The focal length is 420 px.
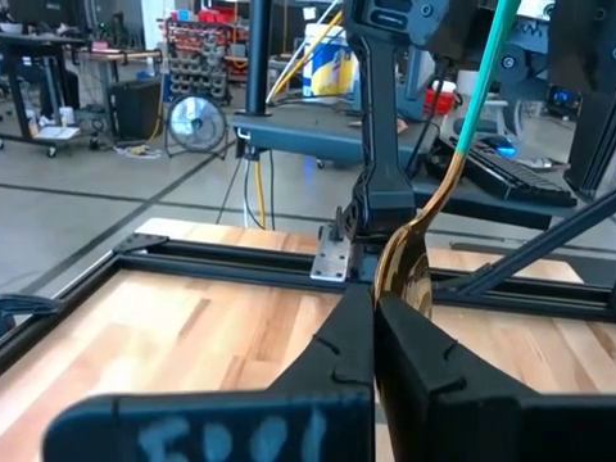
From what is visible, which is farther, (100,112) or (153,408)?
(100,112)

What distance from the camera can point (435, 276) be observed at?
2.092 feet

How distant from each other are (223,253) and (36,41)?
4295 millimetres

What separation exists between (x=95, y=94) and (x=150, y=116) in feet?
2.281

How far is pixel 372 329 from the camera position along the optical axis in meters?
0.081

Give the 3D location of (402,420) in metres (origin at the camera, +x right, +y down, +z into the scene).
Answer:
(0.018, 0.035, 0.076)

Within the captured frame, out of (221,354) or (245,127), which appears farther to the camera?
(245,127)

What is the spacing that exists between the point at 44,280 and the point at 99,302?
79.16 inches

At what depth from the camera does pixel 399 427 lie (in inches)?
3.04

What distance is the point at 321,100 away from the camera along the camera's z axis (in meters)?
1.321

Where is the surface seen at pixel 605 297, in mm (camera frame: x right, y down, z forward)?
(446, 99, 586)

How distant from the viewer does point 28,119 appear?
4264 mm

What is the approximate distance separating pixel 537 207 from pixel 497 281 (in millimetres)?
350

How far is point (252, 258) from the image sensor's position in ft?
2.302

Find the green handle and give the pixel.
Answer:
(479, 89)

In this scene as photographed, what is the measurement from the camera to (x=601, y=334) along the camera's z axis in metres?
0.547

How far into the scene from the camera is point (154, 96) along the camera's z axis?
14.793 ft
